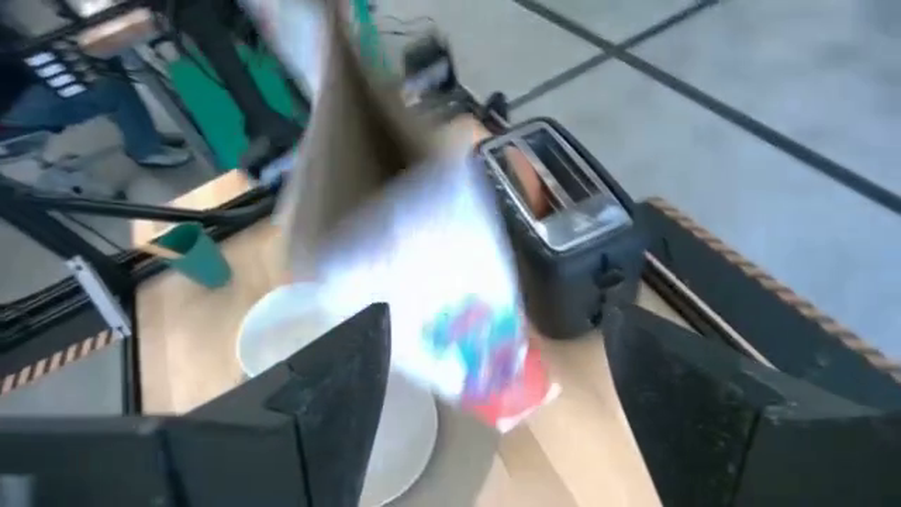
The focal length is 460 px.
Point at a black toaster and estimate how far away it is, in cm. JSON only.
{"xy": [577, 240], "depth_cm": 47.8}
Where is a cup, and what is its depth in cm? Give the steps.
Pixel: (202, 262)
Opposite edges: (172, 228), (216, 287)
Size in pixels = √((216 − 172)² + (287 − 228)²) = 74 px
Real size ≈ 12.0 cm
Distance from the camera = focal length × real size / size in pixels = 460 × 12.0 / 74 = 74.6 cm
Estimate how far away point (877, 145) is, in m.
1.692
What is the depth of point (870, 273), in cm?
141.4
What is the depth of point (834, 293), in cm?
140.0
